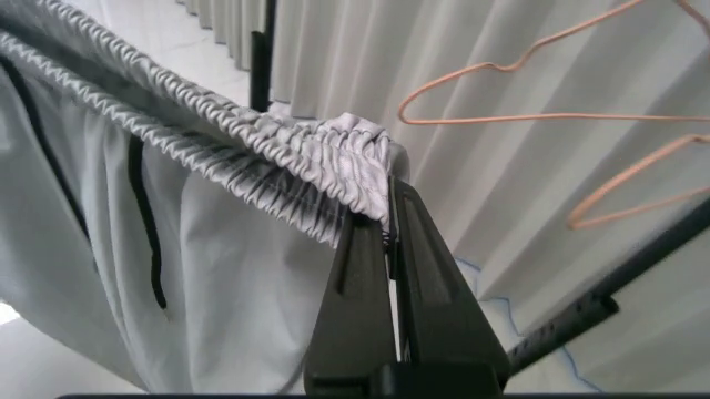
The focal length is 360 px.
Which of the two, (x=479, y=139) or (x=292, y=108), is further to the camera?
(x=292, y=108)

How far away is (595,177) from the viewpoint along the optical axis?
905 mm

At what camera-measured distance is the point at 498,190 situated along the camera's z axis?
1.17m

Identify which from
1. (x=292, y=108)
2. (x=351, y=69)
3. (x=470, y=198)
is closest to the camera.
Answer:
(x=470, y=198)

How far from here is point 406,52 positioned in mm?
1279

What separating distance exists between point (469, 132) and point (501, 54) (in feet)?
0.85

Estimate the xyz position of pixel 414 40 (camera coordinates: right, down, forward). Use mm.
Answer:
(213, -555, 1235)

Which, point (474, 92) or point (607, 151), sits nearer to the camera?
point (607, 151)

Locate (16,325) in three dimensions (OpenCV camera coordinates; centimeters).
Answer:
(-86.2, 31.8, 91.1)

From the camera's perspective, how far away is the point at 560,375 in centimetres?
116.8

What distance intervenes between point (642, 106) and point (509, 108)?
34.0cm

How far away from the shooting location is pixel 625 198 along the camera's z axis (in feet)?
2.93

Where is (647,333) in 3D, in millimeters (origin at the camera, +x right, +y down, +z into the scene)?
(795, 356, 958)

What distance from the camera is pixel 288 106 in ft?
6.10

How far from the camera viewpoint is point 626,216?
892 mm

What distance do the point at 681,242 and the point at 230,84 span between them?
6.459 feet

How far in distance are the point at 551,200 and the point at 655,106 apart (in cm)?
33.4

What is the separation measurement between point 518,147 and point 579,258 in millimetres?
361

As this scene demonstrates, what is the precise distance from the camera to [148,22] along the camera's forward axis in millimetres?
2192

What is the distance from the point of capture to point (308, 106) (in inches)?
70.84

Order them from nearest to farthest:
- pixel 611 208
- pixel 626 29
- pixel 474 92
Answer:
pixel 626 29 < pixel 611 208 < pixel 474 92

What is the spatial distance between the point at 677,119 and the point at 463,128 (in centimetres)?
54.2

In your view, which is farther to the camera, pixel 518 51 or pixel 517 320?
pixel 517 320
